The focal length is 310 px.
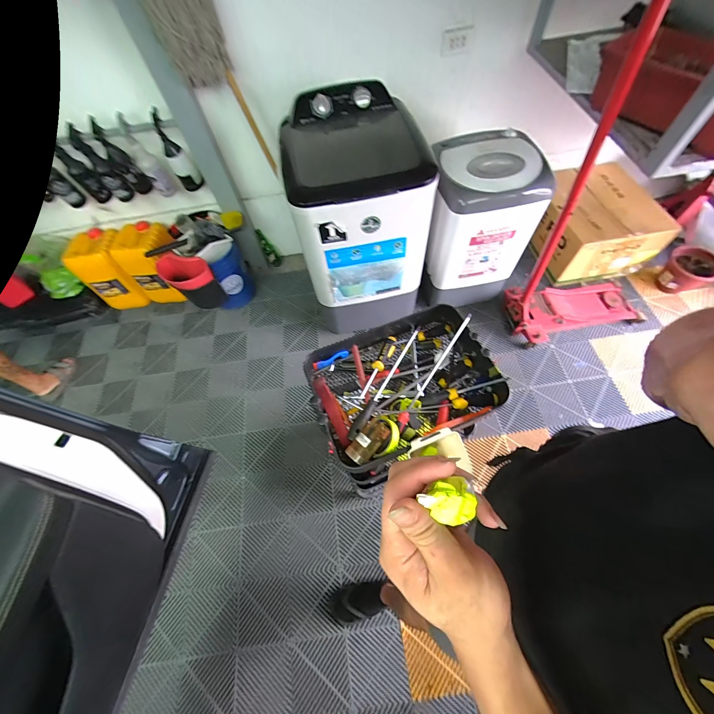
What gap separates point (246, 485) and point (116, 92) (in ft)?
5.371

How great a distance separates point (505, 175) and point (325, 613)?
1758mm

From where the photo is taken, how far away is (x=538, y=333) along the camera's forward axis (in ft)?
4.983

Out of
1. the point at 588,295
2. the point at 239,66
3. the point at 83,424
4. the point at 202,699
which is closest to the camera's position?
the point at 83,424

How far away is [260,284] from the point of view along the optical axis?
6.182 feet

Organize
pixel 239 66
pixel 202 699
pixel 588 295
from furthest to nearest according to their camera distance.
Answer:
pixel 588 295
pixel 239 66
pixel 202 699

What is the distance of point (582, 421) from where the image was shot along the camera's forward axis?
138.1cm

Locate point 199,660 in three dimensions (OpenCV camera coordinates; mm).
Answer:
(-562, 1083, 1094)

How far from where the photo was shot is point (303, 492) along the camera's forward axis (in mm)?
1342

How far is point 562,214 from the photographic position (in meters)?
1.037

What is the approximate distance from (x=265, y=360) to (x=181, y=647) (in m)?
1.168

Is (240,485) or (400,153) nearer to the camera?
(400,153)

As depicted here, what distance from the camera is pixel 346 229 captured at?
3.416ft

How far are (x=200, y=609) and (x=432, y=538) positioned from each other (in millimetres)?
1434

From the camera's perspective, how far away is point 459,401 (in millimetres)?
717

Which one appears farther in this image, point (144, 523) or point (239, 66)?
point (239, 66)

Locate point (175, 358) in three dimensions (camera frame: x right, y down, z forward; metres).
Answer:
(-0.993, 0.008, 1.679)

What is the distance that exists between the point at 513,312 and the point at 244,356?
1.399m

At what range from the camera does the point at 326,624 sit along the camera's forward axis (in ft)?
3.659

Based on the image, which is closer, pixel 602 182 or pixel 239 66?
pixel 239 66

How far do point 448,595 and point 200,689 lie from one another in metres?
1.474

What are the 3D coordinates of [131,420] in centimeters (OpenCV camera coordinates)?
(-114.7, 32.0, 155.5)

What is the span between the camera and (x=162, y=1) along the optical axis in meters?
0.906
